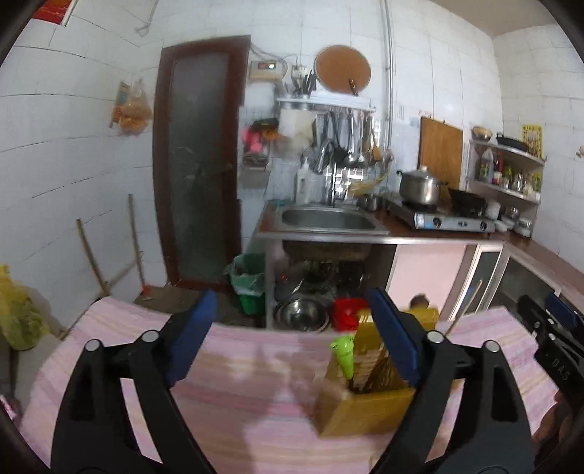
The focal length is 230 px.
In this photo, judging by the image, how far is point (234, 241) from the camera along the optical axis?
60.54 inches

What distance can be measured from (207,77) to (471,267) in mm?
2038

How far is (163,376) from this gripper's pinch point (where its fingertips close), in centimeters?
8.8

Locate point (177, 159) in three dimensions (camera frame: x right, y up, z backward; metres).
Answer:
(-0.784, 0.496, -1.347)

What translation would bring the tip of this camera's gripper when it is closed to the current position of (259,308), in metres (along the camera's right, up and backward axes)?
(-0.191, -0.418, -1.141)

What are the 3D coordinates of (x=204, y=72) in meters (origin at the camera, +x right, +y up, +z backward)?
(-0.576, 1.066, -1.137)

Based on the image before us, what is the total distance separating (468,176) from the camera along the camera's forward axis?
1390 millimetres

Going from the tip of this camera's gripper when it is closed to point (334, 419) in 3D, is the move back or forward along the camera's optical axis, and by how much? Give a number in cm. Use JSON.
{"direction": "forward", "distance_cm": 3.9}

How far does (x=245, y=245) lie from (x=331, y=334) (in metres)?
1.221

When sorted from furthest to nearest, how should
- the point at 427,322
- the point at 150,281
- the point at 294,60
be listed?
1. the point at 150,281
2. the point at 294,60
3. the point at 427,322

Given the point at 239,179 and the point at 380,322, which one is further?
the point at 239,179

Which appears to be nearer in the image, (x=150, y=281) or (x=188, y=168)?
(x=188, y=168)

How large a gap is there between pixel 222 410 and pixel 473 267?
141.7cm

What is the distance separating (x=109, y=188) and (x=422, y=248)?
192.0cm

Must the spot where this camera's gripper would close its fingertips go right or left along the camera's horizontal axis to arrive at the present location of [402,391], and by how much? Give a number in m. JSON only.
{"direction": "right", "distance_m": 0.107}

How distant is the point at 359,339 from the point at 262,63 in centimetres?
147.9

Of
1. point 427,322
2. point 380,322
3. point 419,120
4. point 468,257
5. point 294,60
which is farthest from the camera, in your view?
point 419,120

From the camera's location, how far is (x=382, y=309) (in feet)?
0.335

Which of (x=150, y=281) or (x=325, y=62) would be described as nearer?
(x=325, y=62)

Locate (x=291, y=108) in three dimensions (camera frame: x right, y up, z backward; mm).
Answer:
(1, 715, -1159)

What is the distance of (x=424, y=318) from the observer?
21.5 cm

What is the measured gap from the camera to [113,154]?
112.1 cm

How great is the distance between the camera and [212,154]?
1.343 metres

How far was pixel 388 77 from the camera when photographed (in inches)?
45.25

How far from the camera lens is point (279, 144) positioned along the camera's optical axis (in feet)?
4.276

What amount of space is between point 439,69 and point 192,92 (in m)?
1.831

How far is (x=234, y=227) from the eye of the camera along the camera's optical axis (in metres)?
1.508
